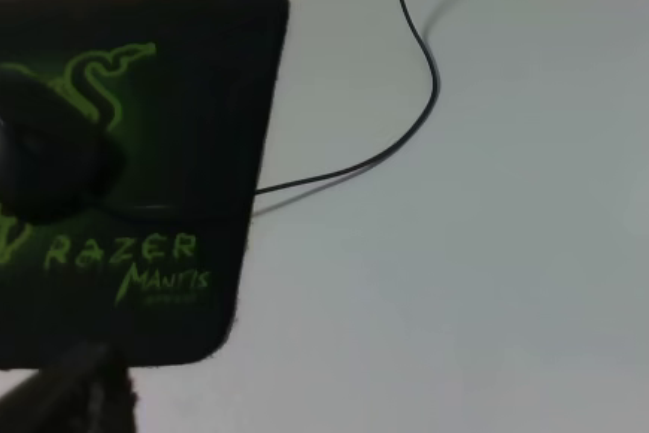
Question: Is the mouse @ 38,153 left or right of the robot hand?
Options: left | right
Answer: left

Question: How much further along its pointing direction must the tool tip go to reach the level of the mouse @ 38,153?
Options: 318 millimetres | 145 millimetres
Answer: 318 millimetres

